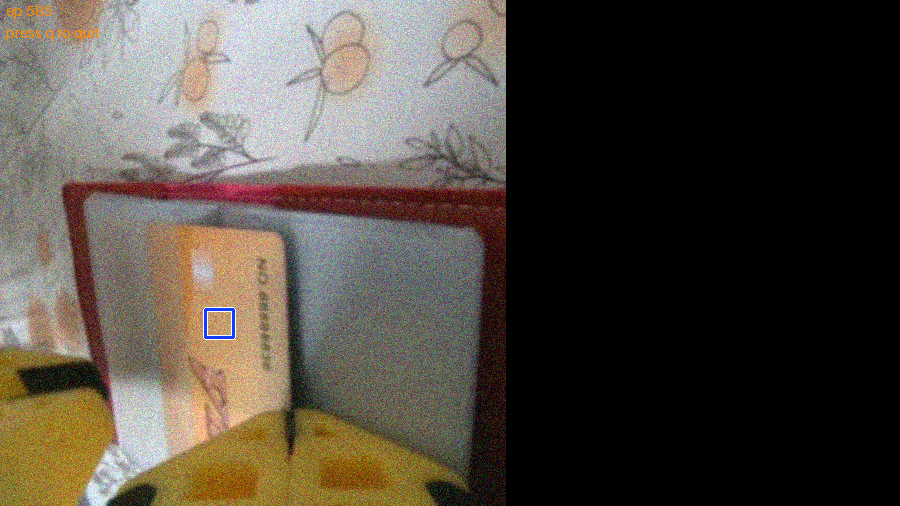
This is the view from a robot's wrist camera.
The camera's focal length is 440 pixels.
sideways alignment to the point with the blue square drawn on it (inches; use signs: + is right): -0.6
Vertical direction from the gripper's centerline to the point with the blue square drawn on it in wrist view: up
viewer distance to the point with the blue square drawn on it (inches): 4.0
